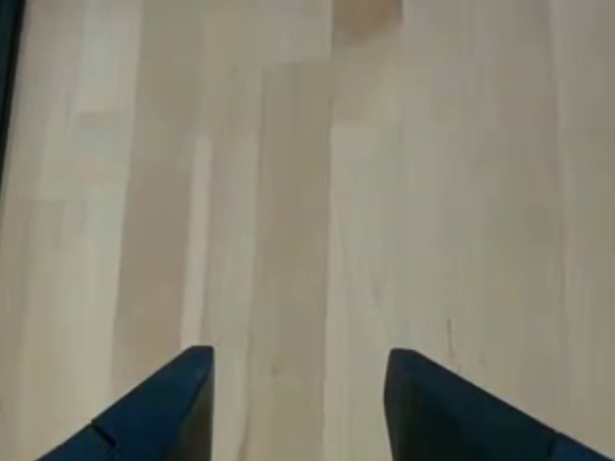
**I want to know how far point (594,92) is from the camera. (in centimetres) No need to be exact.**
42 centimetres from the camera.

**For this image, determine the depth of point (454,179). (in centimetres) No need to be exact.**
Around 42 centimetres.

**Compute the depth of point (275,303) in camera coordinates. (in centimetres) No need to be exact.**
41 centimetres.

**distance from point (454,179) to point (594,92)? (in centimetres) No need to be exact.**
That's roughly 10 centimetres.

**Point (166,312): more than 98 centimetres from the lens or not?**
nope

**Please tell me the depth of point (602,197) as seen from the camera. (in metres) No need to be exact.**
That's 0.41 metres.

